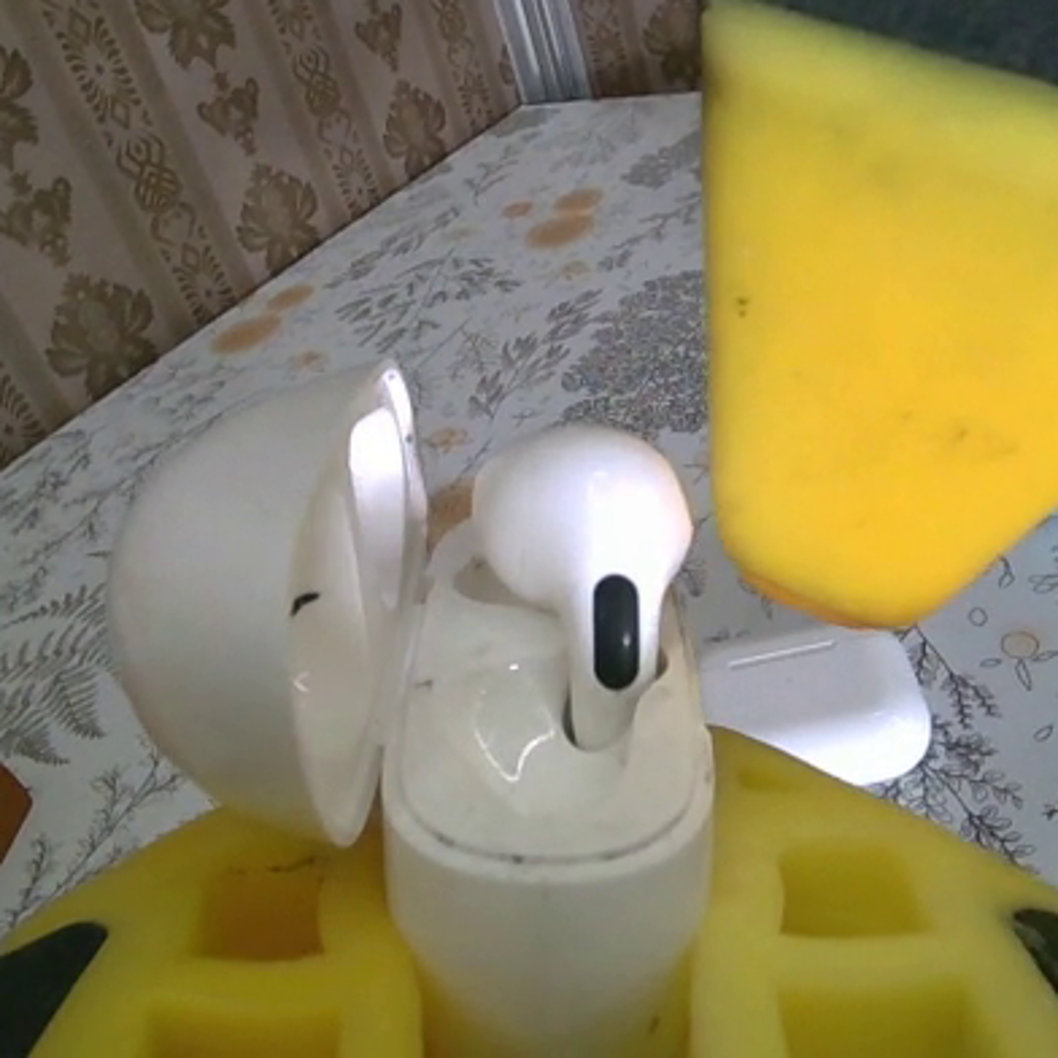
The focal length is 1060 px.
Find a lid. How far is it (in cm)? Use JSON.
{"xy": [268, 560], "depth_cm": 5.8}
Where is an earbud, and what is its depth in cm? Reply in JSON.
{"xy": [578, 506], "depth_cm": 7.2}
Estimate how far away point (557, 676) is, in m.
0.067
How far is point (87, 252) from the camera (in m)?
0.562
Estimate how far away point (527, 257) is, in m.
0.562
